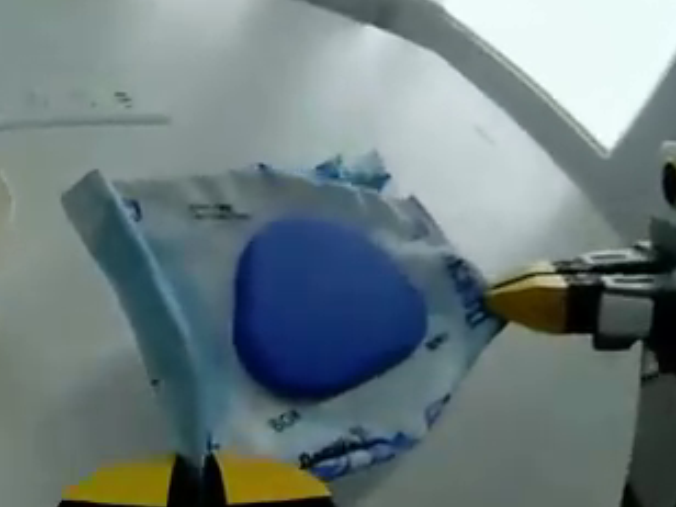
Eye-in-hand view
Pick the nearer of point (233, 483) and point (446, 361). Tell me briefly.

Comparing point (233, 483) with point (446, 361), the nearer to the camera is point (233, 483).

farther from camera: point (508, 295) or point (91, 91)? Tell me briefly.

Of point (508, 295) and point (91, 91), the one with the larger depth is point (91, 91).

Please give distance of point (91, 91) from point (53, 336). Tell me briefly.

Measured point to point, point (91, 91) and point (53, 336) are 23.3 centimeters apart.

